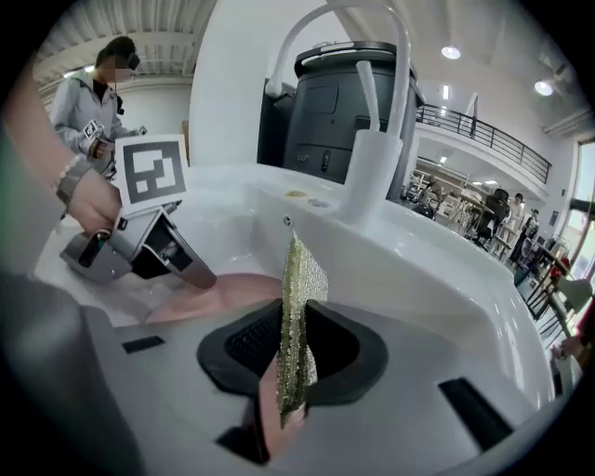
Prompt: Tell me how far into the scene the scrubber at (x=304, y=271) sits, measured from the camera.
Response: approximately 4.4 inches

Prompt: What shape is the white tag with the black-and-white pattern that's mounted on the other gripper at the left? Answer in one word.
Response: Square

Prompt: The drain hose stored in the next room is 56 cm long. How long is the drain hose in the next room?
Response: The drain hose in the next room is 56 cm long.

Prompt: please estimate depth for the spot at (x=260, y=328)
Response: approximately 2.8 inches

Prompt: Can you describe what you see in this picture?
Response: A gripper holds a thin, glittery gold-green sponge-like pad in a white sink, with a second hand-held gripper and a pink item on the left, and people in a bright, open workspace behind.

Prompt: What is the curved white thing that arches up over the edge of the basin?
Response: It is a faucet.

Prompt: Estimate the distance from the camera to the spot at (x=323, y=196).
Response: approximately 10.3 inches

